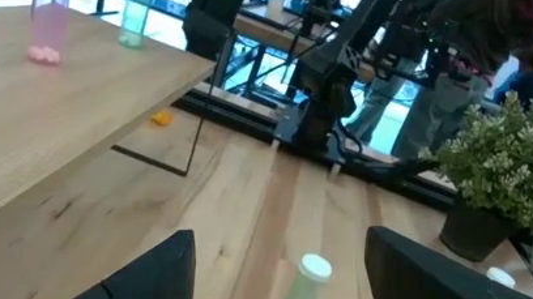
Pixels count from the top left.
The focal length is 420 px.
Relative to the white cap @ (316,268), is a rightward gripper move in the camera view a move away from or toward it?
toward
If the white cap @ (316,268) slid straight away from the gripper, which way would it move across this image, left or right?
right
